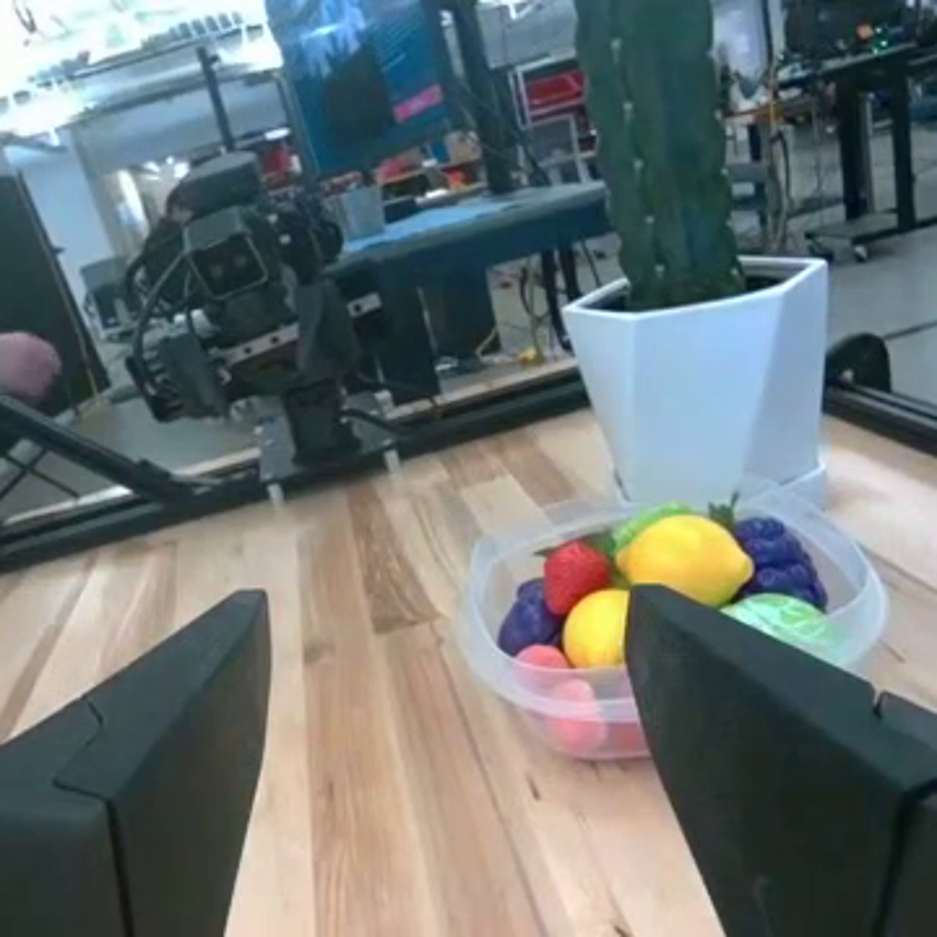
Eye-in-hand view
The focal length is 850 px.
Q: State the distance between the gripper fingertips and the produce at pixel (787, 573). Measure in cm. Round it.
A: approx. 31 cm
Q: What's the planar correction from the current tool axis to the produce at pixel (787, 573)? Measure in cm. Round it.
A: 17 cm to the right; 11 cm down
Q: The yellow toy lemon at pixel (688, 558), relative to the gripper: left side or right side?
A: right
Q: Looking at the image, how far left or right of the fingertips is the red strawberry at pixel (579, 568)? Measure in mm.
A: 86 mm to the right
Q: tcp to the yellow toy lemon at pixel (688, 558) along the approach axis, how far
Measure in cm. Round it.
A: approx. 23 cm
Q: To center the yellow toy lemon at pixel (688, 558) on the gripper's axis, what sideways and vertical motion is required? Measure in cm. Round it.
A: 12 cm to the right; 10 cm down
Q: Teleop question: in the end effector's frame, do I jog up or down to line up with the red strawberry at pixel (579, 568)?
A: down
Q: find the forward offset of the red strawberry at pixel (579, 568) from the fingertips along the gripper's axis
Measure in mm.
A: approx. 256 mm
